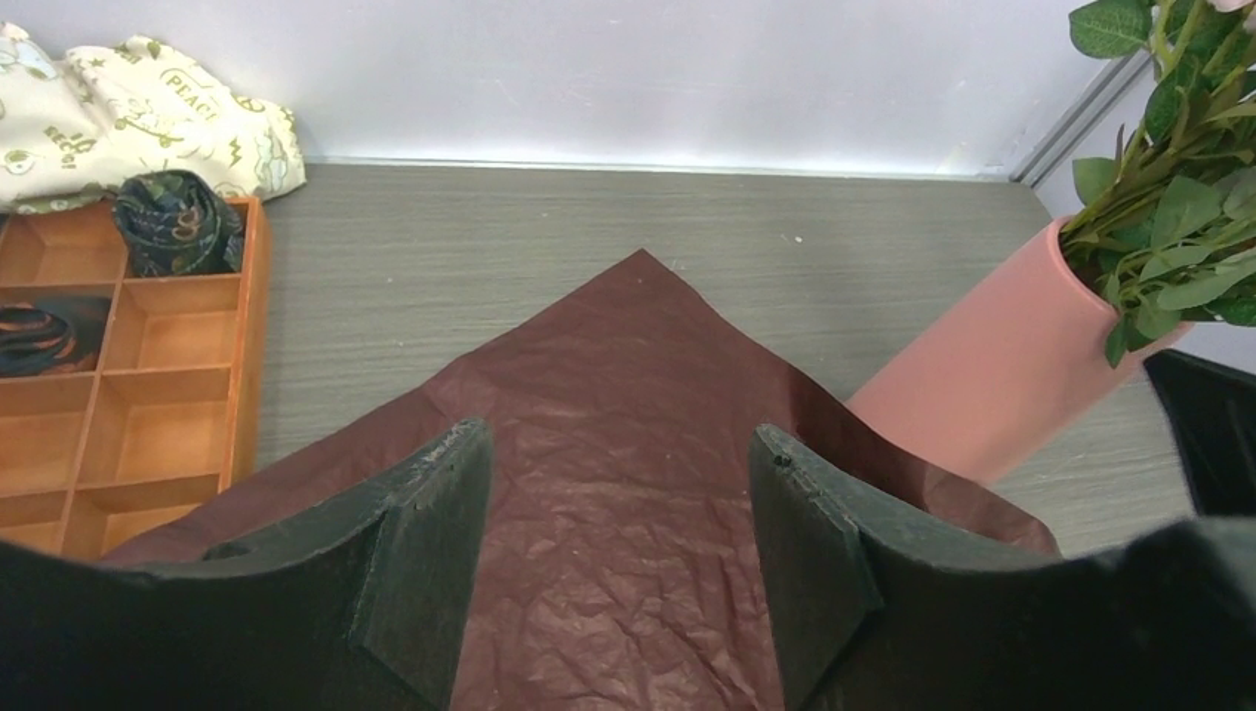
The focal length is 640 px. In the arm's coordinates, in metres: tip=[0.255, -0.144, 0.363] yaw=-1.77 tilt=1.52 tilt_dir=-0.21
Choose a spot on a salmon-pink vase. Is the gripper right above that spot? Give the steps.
Salmon-pink vase: at (1000, 374)
Where the gripper would land: (513, 691)
Gap right in the picture ≈ 0.257 m
Gap up in the picture ≈ 0.143 m
Picture right, in the arm's axes = (cos(yaw), sin(yaw)) = (cos(-1.77), sin(-1.77)) = (-0.198, -0.980)
Picture up, in the arm's axes = (-sin(yaw), cos(yaw)) = (0.980, -0.198)
Move = gap right × picture right + gap up × picture up = 0.257 × (-0.198, -0.980) + 0.143 × (0.980, -0.198) = (0.089, -0.280) m
Target = tip + move = (0.255, -0.144) + (0.089, -0.280) = (0.344, -0.424) m
Distance to move = √(0.089² + (-0.280)²) = 0.294 m
Lined up (within 0.02 m)? 0.294 ≥ 0.02, so no
